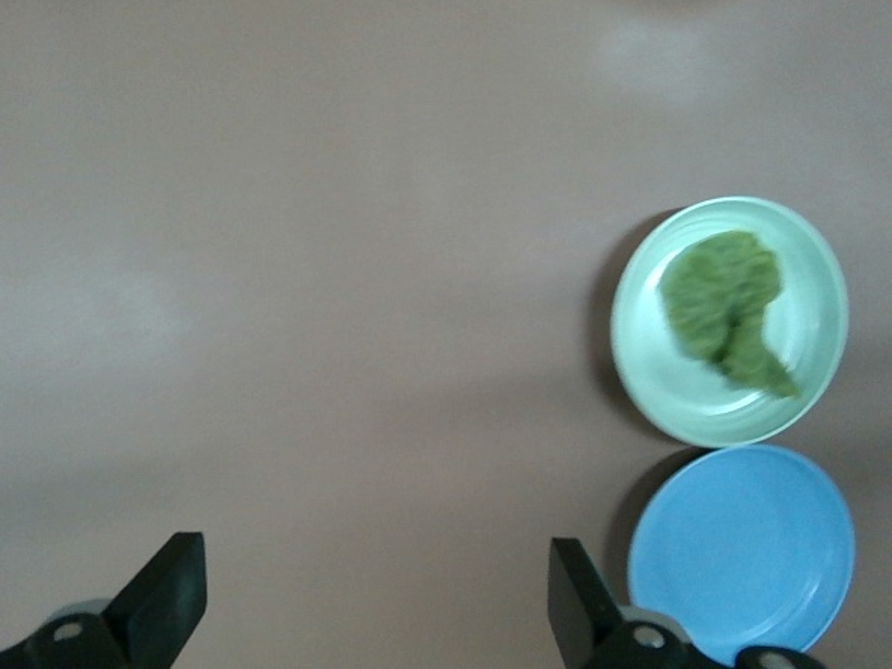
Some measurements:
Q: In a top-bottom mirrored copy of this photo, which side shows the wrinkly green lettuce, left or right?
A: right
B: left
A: A
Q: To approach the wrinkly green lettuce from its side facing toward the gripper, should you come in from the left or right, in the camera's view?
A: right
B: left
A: B
